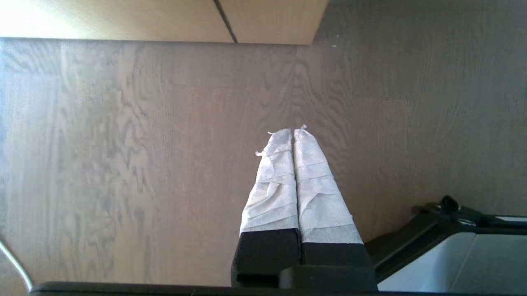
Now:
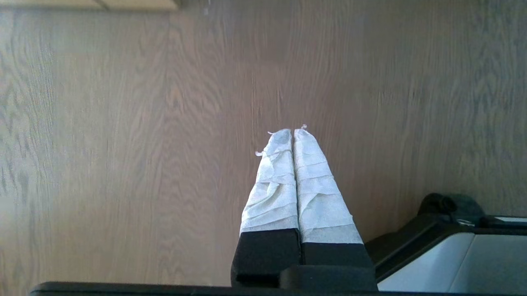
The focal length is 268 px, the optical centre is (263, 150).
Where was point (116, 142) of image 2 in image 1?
[236, 177]
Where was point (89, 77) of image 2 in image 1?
[211, 111]
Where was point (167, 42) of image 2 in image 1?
[293, 76]
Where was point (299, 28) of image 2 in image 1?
[428, 64]
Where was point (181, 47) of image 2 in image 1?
[307, 82]
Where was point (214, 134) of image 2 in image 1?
[338, 169]
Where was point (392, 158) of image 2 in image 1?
[517, 193]
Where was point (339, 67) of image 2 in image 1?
[466, 103]
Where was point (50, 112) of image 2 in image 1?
[169, 146]
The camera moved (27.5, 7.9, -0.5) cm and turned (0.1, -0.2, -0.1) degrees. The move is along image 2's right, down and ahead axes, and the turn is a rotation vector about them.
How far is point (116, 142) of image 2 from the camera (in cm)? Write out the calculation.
Same point in image 1: (236, 177)
Lens distortion: small
Corrected for the turn = (236, 177) rotated by (-0.1, 0.2, 0.1) degrees = (237, 177)
Disparity in x = 237 - 116 = 121 px
Pixels from centre = 237 - 263 = -26 px
Depth = (focal length * move right - pixels from centre * move ahead) / disparity = (268 * 27.5 - (-26) * (-0.5)) / 121 = (7370 - 13) / 121 = 7357 / 121 = 60.8 cm
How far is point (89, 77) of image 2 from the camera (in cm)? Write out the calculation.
Same point in image 1: (211, 111)
Lens distortion: small
Corrected for the turn = (211, 111) rotated by (-0.1, 0.2, 0.1) degrees = (212, 111)
Disparity in x = 212 - 89 = 123 px
Pixels from centre = 212 - 263 = -51 px
Depth = (focal length * move right - pixels from centre * move ahead) / disparity = (268 * 27.5 - (-51) * (-0.5)) / 123 = (7370 - 25.5) / 123 = 7344.5 / 123 = 59.7 cm
